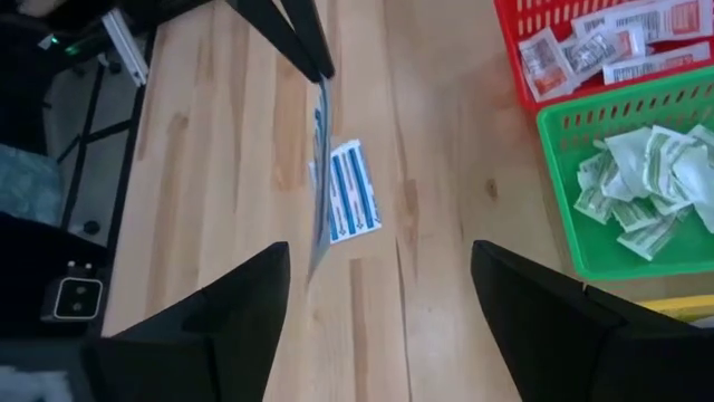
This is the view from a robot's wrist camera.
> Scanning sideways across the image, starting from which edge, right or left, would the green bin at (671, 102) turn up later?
Left.
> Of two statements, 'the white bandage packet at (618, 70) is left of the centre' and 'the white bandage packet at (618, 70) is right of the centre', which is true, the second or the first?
The second.
